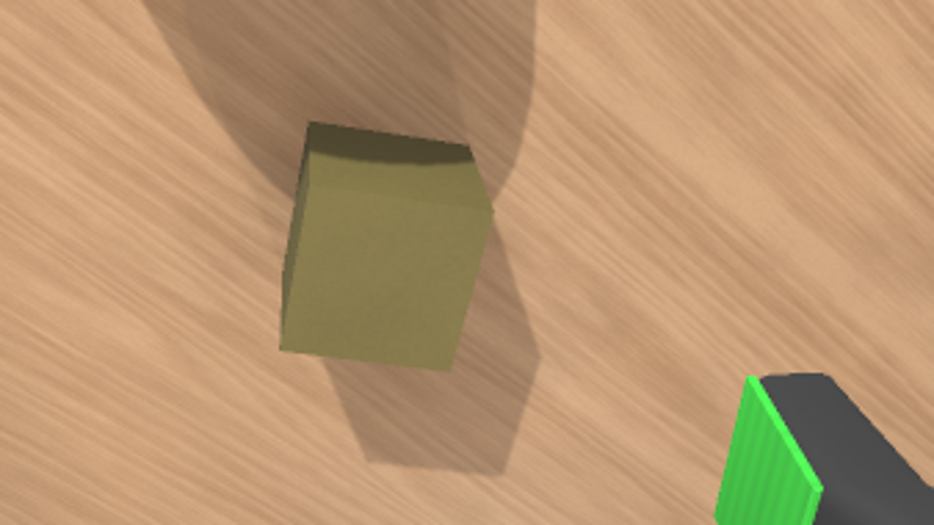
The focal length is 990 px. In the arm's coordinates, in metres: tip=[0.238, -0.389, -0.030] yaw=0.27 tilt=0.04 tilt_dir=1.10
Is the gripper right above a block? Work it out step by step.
Block: pixel (382, 247)
Spot straight below the gripper: (331, 251)
Offset right in the picture ≈ 0.007 m
Offset up in the picture ≈ 0.000 m
Picture right, in the arm's axes = (cos(yaw), sin(yaw)) = (cos(0.27), sin(0.27)) = (0.964, 0.267)
Picture up, in the arm's axes = (-sin(yaw), cos(yaw)) = (-0.267, 0.964)
Move = offset right · picture right + offset up · picture up = 0.007 · (0.964, 0.267) + 0.000 · (-0.267, 0.964) = (0.007, 0.002) m
Goal = tip + move = (0.238, -0.389) + (0.007, 0.002) = (0.245, -0.387) m
Distance to move = √(0.007² + 0.002²) = 0.007 m
Lined up (within 0.02 m)? 0.007 < 0.02, so yes
